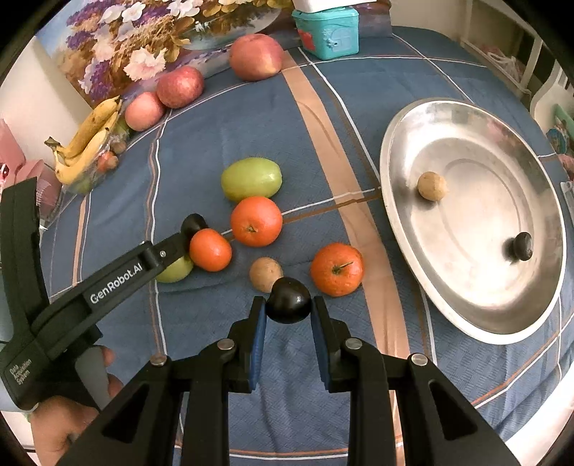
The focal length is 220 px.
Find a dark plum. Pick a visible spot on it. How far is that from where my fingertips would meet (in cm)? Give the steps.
Where the fingertips would meet: at (287, 306), depth ≈ 12.9 cm
Dark plum: at (288, 300), depth ≈ 11.1 cm
Forward = object depth − fingertip depth = 11.1 − 12.9 = -1.8 cm
Right of the fingertips ≈ 0.0 cm
Down from the fingertips ≈ -0.9 cm
Distance = √(forward² + right² + down²) = √((-1.8)² + 0.0² + (-0.9)²) = 2.0 cm
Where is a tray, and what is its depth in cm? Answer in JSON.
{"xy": [401, 229], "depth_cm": 12.9}
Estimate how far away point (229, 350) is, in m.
0.072
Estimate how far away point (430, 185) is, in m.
0.147
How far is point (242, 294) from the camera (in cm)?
17.5
